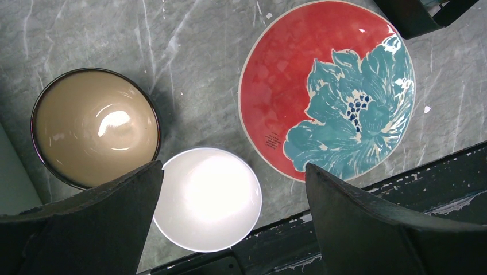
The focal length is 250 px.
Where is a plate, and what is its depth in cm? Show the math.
Position in the image: (327, 84)
Endpoints: (239, 91), (414, 91)
Span in pixels = 414 - 239 = 175 px
Physical span ≈ 21.4 cm
Depth = focal length × physical span / span in pixels = 250 × 21.4 / 175 = 30.6 cm
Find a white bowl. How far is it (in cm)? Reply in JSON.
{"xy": [207, 213], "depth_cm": 30.5}
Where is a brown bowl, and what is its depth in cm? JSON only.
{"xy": [95, 129], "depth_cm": 28.7}
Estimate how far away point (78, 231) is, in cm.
7.4
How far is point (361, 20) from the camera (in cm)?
28.5
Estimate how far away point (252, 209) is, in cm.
27.3
